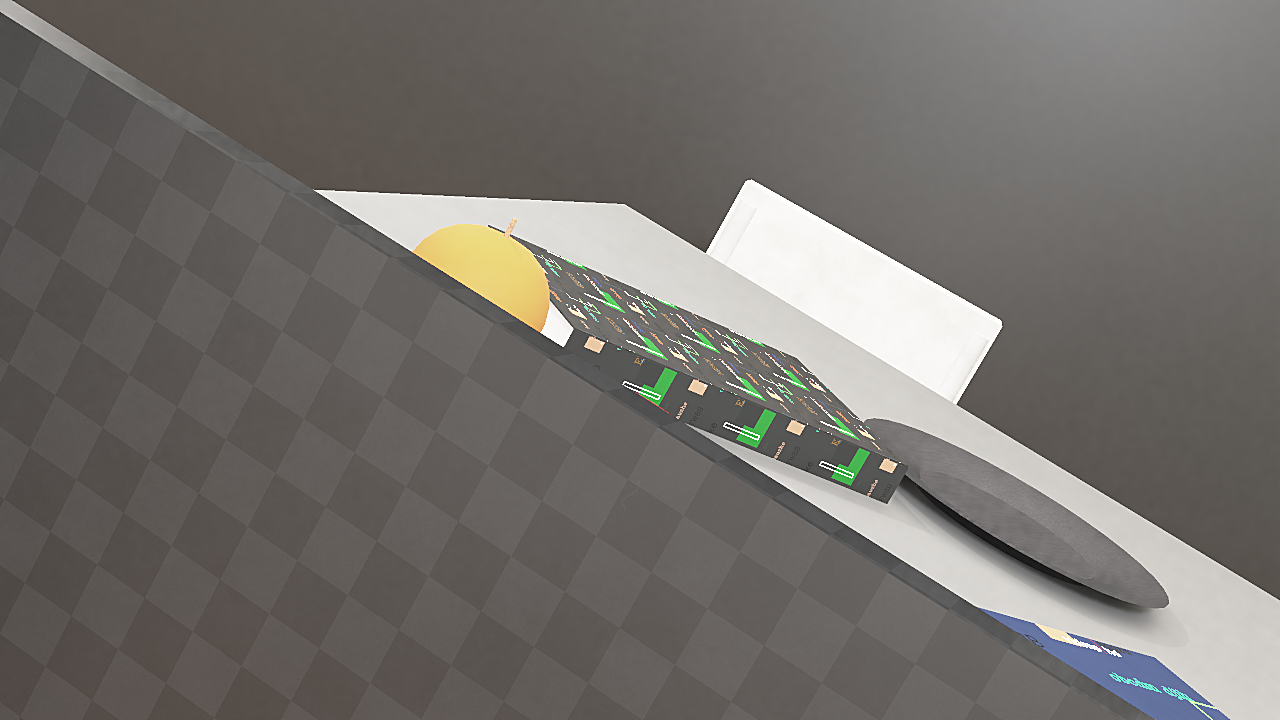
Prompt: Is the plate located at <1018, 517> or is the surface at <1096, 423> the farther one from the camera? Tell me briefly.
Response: It's the surface at <1096, 423>.

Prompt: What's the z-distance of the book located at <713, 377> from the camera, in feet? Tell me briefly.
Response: Estimated at 4 ft.

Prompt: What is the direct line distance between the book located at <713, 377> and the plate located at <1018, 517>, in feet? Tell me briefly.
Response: About 1 ft apart.

